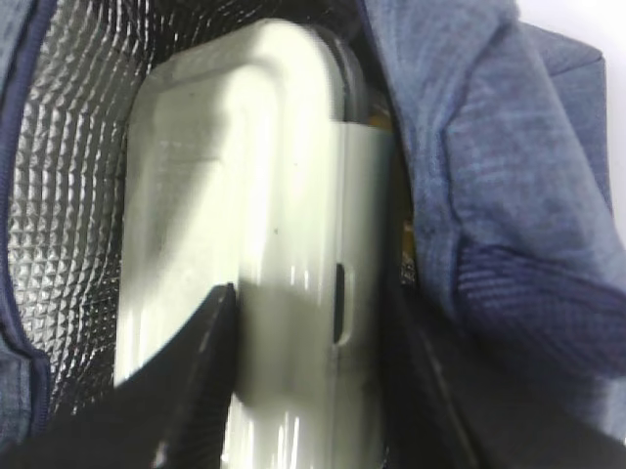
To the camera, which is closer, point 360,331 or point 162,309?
point 360,331

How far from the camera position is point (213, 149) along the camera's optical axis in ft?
0.393

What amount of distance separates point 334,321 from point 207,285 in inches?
1.61

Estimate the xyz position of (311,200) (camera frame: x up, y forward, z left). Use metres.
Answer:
(0.003, 0.098, 0.001)

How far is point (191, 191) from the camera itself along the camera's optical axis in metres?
0.126

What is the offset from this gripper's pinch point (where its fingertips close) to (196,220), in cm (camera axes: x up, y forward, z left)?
(2.4, 0.4, 3.0)

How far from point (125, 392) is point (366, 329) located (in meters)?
0.048

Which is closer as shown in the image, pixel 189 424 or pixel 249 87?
pixel 189 424

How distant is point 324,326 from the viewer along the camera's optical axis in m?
0.096

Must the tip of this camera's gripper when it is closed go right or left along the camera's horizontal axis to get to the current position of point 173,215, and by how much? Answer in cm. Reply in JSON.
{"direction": "left", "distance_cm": 3.8}

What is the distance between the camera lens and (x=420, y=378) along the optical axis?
0.276 ft

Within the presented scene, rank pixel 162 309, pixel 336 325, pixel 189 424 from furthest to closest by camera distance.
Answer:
pixel 162 309, pixel 336 325, pixel 189 424

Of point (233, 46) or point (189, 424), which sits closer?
point (189, 424)

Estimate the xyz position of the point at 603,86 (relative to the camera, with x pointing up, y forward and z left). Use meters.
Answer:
(0.053, 0.197, -0.118)

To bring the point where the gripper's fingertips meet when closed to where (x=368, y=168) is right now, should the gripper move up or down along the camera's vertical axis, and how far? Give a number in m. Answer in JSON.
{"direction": "up", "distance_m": 0.036}

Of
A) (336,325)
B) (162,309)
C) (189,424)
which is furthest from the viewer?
(162,309)

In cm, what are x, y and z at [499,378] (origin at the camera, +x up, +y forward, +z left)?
(-2.6, 7.8, -3.0)

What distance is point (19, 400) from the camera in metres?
0.167

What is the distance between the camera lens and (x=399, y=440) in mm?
101

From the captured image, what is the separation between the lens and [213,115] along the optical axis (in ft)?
0.386

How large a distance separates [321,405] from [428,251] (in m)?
0.037

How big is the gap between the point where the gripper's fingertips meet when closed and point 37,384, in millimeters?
112

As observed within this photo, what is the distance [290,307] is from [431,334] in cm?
2.9

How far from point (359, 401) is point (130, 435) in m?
0.050

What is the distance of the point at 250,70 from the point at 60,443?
0.259 feet

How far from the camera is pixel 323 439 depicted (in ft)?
0.312

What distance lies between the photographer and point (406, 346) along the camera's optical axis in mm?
93
